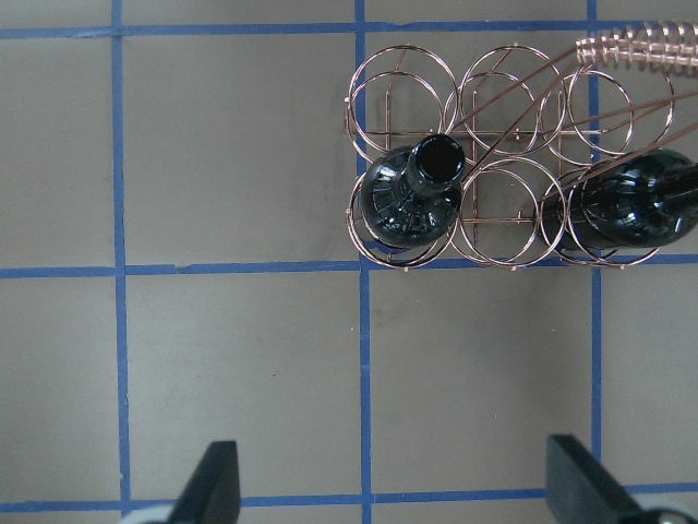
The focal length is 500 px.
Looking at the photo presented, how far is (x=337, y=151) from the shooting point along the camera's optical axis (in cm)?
50.7

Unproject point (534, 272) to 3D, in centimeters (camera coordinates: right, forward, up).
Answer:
(18.3, 51.4, -1.4)

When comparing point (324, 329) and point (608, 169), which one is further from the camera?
point (324, 329)

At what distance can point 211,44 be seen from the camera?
50.1 cm

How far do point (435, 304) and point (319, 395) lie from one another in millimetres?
151

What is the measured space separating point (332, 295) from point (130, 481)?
0.279 metres

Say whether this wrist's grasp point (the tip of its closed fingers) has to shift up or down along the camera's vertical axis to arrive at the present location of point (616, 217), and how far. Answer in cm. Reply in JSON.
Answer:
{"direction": "up", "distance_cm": 8.9}

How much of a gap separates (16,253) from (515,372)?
51.7cm

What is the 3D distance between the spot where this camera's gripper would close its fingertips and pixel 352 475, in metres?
0.390

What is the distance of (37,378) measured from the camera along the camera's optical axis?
50.5cm

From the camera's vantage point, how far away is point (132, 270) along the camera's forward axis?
19.85 inches

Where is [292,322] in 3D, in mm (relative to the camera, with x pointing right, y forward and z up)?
(-63, 510, -64)

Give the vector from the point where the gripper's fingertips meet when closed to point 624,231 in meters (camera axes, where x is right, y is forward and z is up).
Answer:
(0.181, 0.199, 0.079)

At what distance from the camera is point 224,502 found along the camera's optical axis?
5.05 inches

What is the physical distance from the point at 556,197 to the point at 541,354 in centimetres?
16.9

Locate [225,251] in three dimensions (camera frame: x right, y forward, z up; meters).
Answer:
(-0.131, 0.506, 0.007)

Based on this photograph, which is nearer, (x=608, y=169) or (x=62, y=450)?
(x=608, y=169)

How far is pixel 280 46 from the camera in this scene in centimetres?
50.3

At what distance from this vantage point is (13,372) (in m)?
0.504

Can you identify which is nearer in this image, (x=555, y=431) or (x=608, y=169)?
(x=608, y=169)

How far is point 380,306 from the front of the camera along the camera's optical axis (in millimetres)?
511

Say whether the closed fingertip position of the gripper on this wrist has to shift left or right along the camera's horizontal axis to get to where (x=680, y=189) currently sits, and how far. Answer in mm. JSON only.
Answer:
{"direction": "right", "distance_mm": 191}

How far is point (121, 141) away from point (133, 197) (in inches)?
2.22

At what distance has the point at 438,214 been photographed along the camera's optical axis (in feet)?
1.109

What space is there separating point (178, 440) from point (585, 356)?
1.389ft
